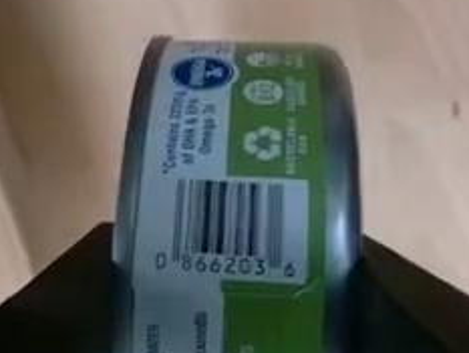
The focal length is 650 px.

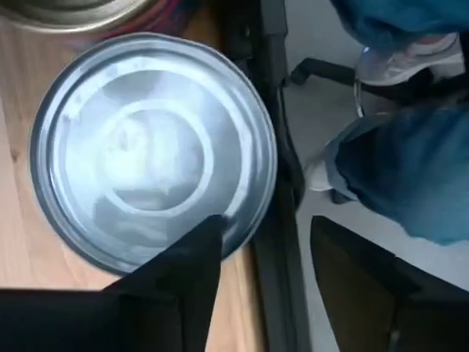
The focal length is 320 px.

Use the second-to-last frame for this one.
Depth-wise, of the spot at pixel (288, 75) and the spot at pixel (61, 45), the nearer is the spot at pixel (288, 75).
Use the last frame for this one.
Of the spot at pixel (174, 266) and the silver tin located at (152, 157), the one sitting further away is the silver tin located at (152, 157).
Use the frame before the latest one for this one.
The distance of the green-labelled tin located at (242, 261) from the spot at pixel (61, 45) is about 124 millimeters.
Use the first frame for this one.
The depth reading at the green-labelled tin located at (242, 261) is 86 millimeters.
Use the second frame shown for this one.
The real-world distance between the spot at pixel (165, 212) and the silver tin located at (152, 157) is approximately 20 millimeters.
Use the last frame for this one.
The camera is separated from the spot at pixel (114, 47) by 102 millimeters.
